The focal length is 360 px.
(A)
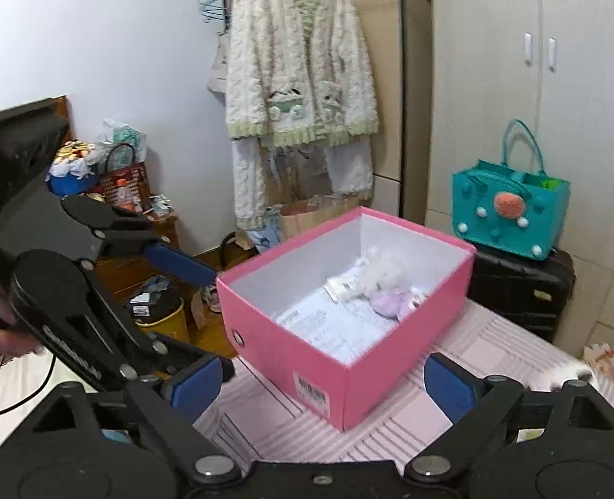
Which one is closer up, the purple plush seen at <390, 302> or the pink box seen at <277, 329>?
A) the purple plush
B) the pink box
B) the pink box
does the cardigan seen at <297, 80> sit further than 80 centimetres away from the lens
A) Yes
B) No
A) Yes
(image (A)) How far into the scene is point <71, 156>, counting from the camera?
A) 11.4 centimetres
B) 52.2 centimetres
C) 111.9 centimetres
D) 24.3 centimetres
C) 111.9 centimetres
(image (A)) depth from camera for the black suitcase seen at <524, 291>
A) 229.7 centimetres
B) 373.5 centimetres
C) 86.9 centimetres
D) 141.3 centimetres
C) 86.9 centimetres
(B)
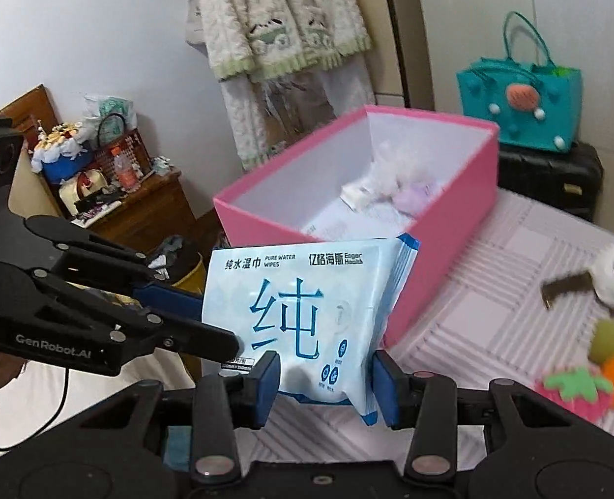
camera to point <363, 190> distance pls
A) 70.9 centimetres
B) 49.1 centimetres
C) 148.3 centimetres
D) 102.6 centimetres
B) 49.1 centimetres
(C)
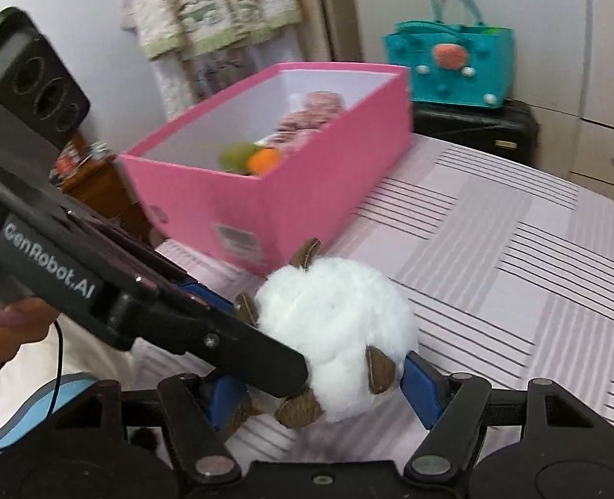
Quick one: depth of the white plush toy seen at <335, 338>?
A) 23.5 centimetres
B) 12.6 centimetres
B) 12.6 centimetres
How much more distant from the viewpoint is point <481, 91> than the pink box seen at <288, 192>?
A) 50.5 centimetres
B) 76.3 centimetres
A) 50.5 centimetres
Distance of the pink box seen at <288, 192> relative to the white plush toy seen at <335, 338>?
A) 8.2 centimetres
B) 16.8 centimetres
B) 16.8 centimetres
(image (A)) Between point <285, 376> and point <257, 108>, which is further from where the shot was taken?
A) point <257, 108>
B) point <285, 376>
A) point <257, 108>
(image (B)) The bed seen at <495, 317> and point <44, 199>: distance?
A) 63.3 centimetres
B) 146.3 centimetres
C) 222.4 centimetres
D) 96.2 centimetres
B) 146.3 centimetres
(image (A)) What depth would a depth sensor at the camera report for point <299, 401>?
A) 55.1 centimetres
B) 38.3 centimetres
B) 38.3 centimetres
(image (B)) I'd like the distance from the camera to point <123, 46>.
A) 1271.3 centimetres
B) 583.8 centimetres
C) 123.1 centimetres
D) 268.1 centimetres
C) 123.1 centimetres
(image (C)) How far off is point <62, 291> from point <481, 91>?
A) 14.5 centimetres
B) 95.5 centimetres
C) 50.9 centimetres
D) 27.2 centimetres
B) 95.5 centimetres
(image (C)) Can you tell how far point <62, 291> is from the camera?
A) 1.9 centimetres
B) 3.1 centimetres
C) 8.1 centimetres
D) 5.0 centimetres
C) 8.1 centimetres
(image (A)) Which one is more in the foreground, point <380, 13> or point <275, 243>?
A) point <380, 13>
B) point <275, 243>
A) point <380, 13>
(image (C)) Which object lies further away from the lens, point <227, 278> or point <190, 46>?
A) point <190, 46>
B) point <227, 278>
A) point <190, 46>
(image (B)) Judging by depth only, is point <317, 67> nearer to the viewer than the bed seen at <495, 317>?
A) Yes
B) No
B) No
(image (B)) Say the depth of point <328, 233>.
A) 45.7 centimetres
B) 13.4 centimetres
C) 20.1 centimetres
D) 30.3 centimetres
A) 45.7 centimetres
